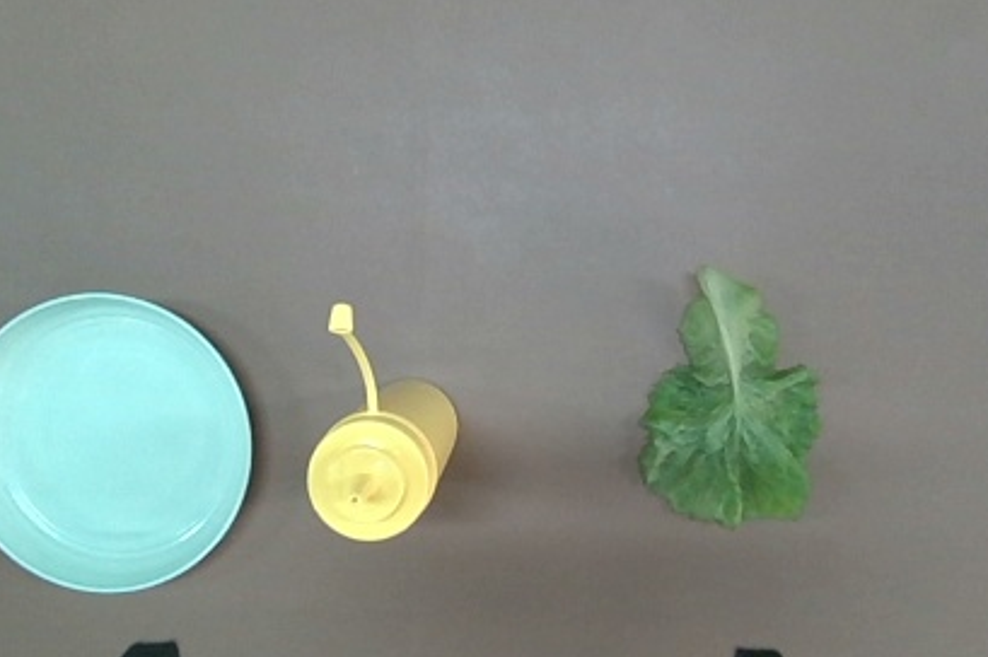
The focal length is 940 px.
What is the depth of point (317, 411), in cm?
62.8
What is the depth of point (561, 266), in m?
0.62
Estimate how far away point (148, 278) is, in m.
0.62
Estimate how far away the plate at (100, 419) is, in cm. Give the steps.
Actual size ≈ 19.7 cm
Edge pixels: (102, 293), (102, 590)
Size in the image = 590 - 293 = 297 px
Depth = focal length × actual size / size in the image = 940 × 19.7 / 297 = 62.4 cm
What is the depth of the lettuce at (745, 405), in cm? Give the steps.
Actual size ≈ 13.6 cm
Edge pixels: (700, 518), (777, 325)
Size in the image = √((777 - 700)² + (518 - 325)²) = 208 px
Depth = focal length × actual size / size in the image = 940 × 13.6 / 208 = 61.5 cm
